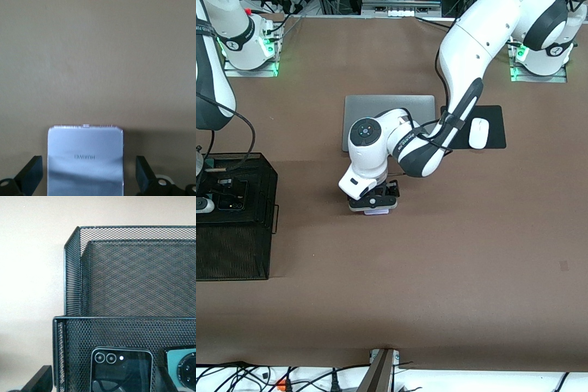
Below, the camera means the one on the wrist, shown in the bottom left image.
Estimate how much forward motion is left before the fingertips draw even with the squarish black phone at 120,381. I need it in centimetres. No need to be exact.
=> 4
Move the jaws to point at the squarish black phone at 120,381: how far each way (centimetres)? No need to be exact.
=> 2 right / 3 down
